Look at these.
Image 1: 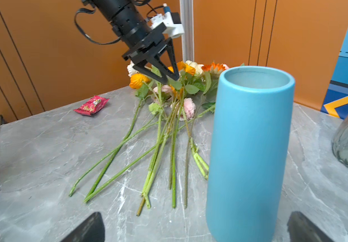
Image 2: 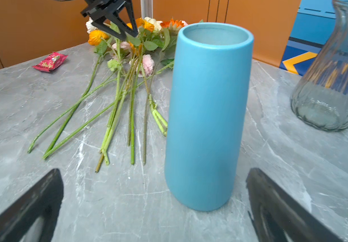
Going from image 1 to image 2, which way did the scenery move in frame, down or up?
Up
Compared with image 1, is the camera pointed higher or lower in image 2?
Lower
